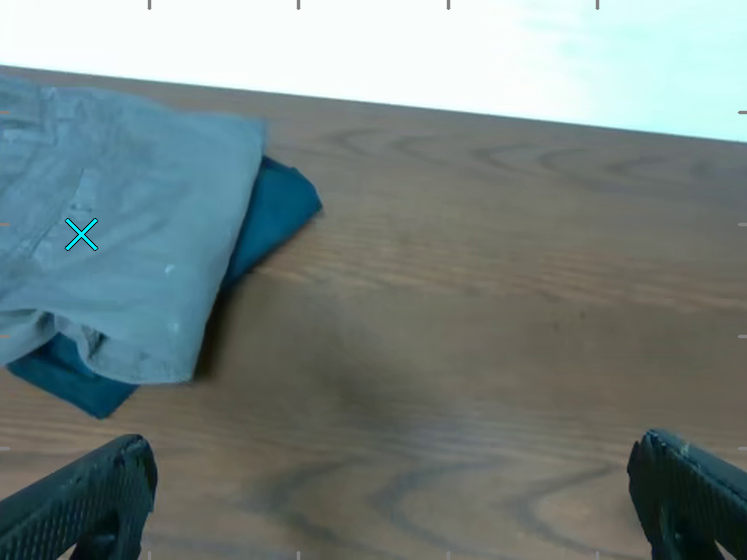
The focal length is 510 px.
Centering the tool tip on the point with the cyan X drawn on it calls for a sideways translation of 25.9 centimetres left.
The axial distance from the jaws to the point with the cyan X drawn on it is 31.8 centimetres.
